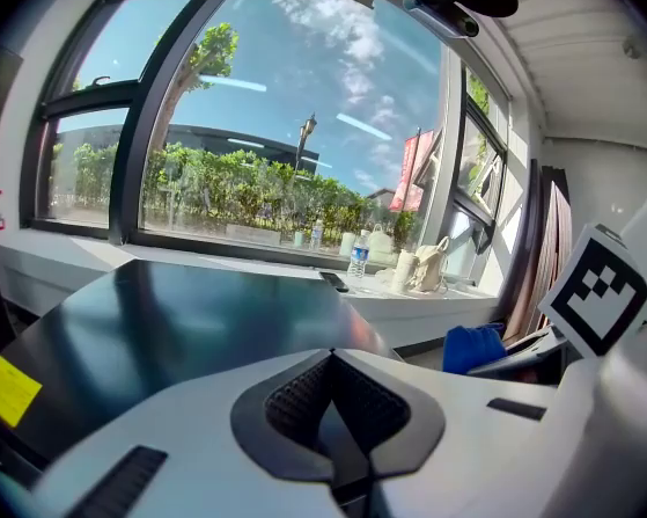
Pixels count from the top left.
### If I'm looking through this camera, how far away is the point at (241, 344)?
159 mm

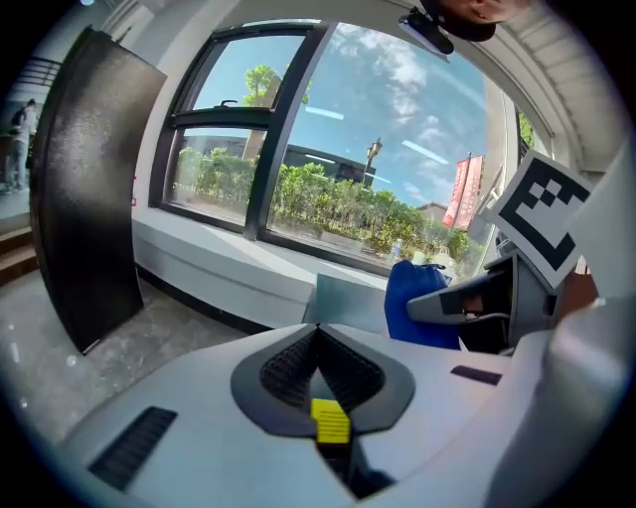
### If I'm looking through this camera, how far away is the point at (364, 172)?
775 mm

